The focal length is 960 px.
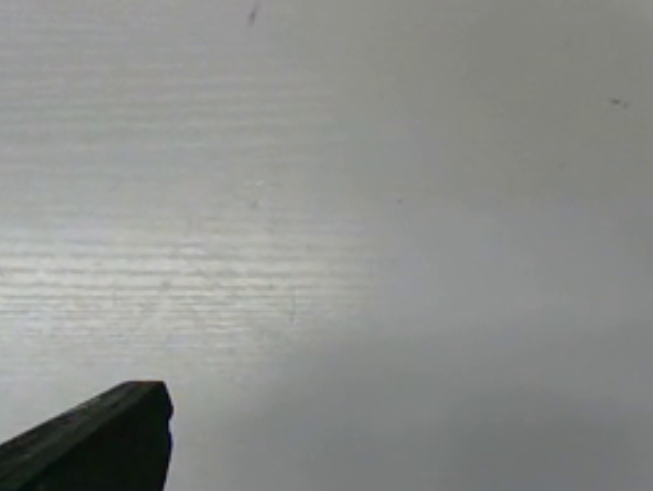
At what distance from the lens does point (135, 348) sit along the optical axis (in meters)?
0.357

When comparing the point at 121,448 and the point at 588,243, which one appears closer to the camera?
the point at 121,448

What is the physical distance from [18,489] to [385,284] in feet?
0.858

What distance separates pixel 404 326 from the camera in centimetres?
35.9

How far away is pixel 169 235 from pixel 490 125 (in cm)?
12.6

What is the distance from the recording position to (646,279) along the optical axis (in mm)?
363

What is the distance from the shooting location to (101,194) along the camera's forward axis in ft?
1.189

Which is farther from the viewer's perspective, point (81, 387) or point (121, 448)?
point (81, 387)

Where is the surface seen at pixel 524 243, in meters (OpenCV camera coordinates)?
(0.076, -0.001, 0.363)

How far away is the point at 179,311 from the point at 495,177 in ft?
0.419

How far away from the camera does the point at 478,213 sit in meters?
0.364

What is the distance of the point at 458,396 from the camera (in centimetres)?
35.7

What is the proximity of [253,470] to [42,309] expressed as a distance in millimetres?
94

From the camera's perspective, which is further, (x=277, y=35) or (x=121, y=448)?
(x=277, y=35)

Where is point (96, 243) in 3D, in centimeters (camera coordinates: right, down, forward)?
(-8.1, 0.0, 36.1)

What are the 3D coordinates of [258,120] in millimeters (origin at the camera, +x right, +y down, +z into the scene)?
(-24, -46, 366)

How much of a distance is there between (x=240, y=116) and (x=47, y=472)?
0.866ft

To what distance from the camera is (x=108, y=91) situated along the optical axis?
0.366 m

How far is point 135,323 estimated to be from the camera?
358mm

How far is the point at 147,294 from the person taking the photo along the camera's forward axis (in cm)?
35.9

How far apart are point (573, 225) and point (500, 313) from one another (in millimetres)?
45
